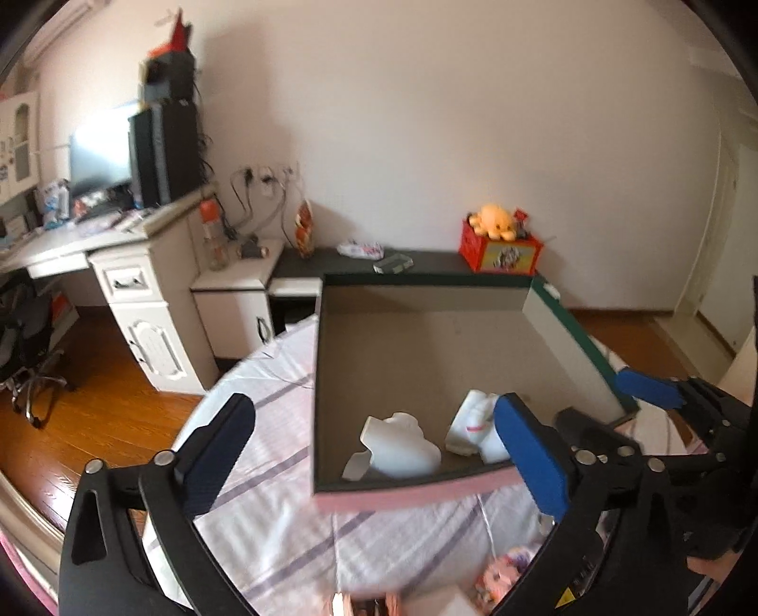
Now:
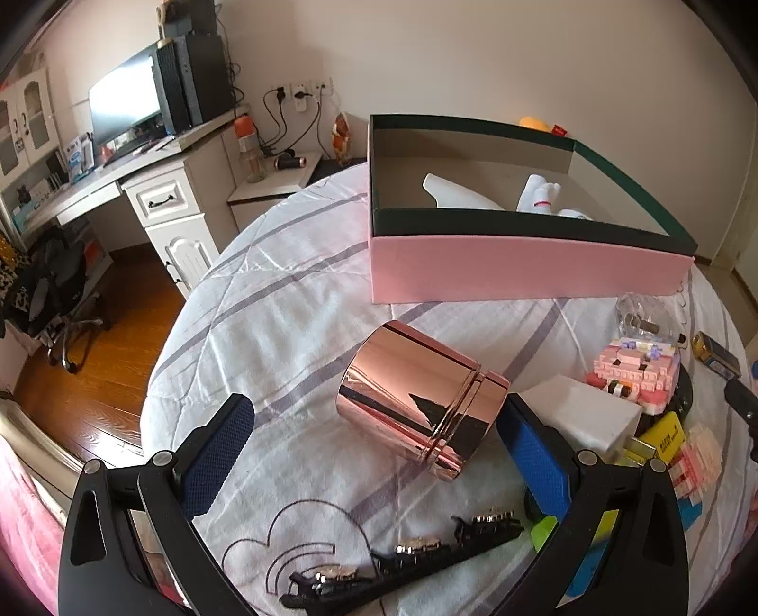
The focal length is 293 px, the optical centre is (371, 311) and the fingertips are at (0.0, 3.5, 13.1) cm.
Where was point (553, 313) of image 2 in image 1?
[473, 512]
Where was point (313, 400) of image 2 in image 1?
[279, 591]
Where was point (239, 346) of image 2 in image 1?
[217, 544]
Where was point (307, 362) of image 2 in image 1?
[271, 563]
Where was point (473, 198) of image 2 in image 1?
[405, 449]
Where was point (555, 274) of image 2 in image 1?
[479, 487]
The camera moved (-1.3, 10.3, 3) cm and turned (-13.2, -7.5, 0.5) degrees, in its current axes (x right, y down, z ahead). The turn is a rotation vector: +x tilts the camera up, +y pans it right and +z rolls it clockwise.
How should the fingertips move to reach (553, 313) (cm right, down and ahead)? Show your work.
Match in image 1: (473, 512)
Lens distortion: too large to triangulate
Estimated depth: about 15.2 cm
Right of the camera: about 11.0 cm
Down from the camera: about 0.1 cm
From the fingertips = (right, down, depth) - fingertips = (11.0, 0.1, 15.2) - (0.0, 3.5, 13.1) = (11.0, -3.4, 2.1) cm
Is that point where the fingertips would close? no
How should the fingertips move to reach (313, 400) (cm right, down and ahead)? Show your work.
Match in image 1: (279, 591)
Lens distortion: too large to triangulate
Estimated depth: about 12.3 cm
Right of the camera: about -2.6 cm
Down from the camera: about 3.9 cm
From the fingertips = (right, down, depth) - fingertips = (-2.6, 3.9, 12.3) - (0.0, 3.5, 13.1) = (-2.6, 0.4, -0.8) cm
Is that point where the fingertips would close? maybe
